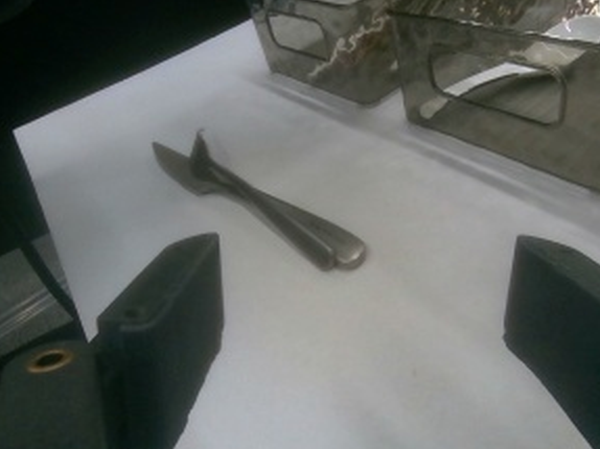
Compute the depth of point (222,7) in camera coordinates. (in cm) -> 122.4 centimeters
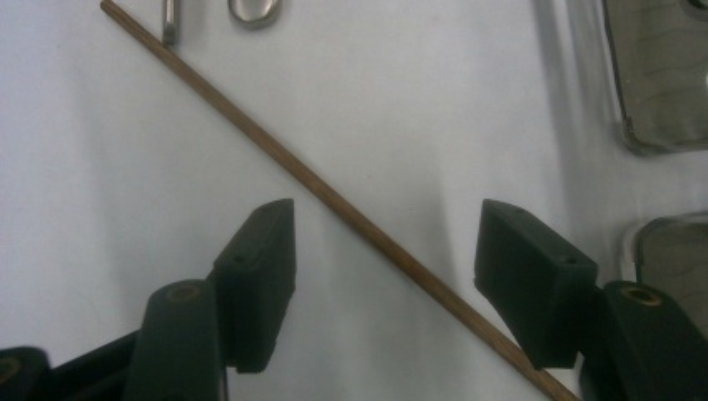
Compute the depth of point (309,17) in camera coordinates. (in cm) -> 12.5 centimeters
